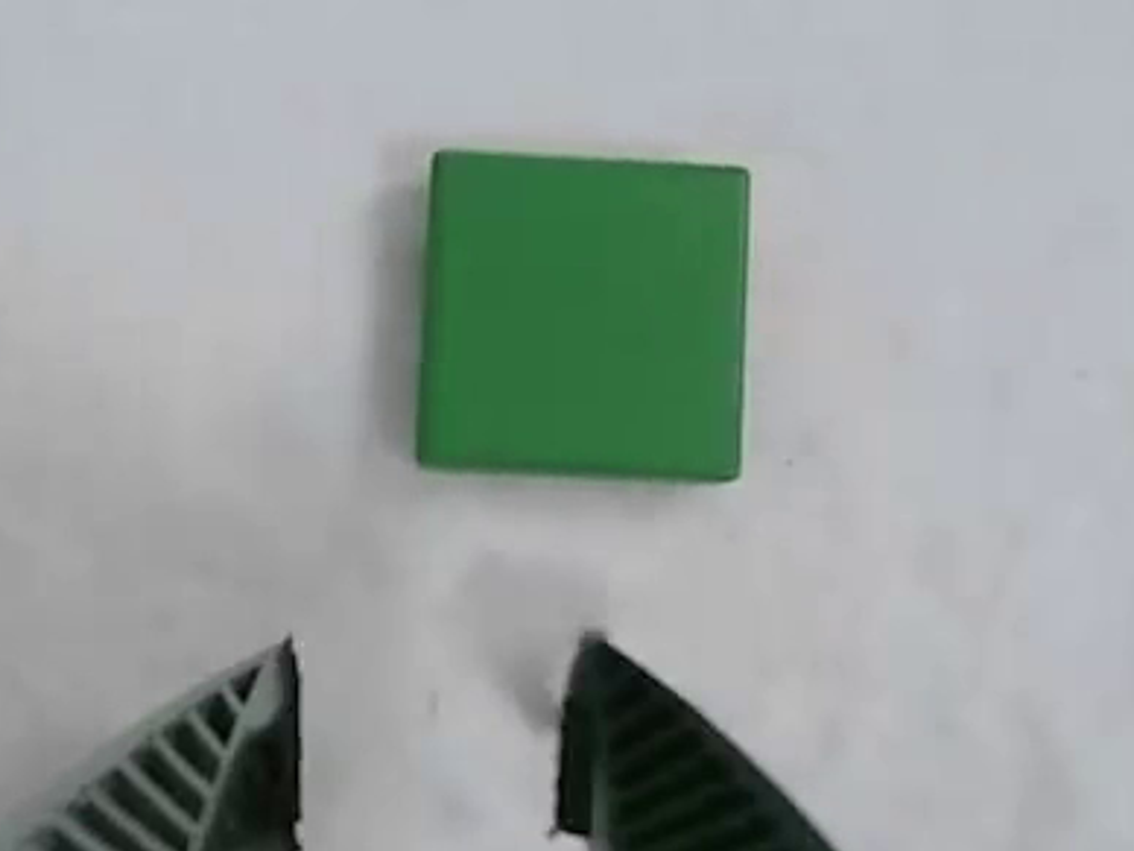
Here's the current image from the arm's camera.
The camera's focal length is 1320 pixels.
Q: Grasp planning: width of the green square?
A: 3.4 centimeters
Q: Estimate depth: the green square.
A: 14.2 centimeters
